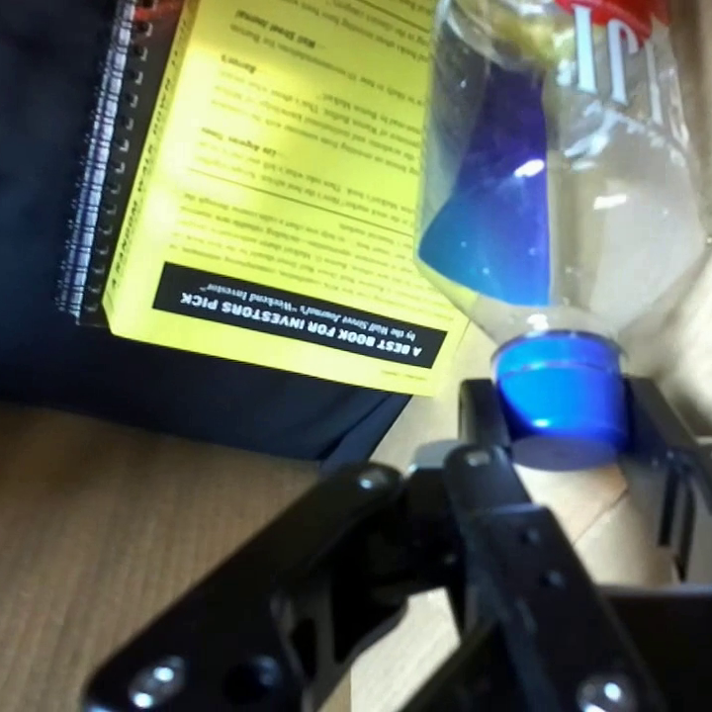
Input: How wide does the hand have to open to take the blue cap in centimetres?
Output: 2.5
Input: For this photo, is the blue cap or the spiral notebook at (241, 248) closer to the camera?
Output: blue cap
